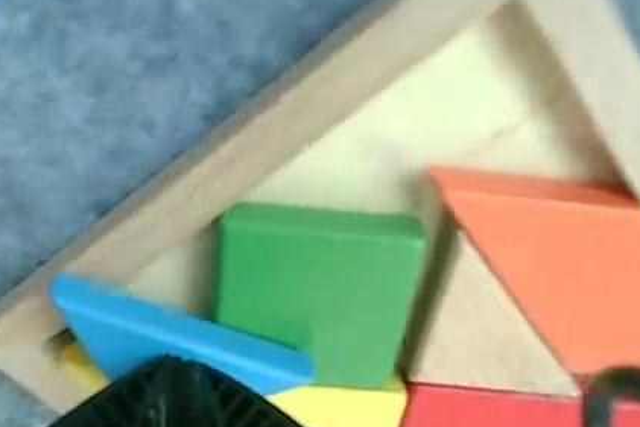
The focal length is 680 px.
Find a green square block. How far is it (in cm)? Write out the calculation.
Position in the image: (318, 281)
Edge pixels: (220, 288), (411, 304)
Size in pixels = √((411 - 220)² + (304 - 288)²) = 192 px
Physical size ≈ 3.4 cm
Distance = focal length × physical size / size in pixels = 680 × 3.4 / 192 = 12.0 cm
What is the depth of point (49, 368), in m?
0.13
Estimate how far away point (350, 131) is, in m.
0.11
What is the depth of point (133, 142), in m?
0.12
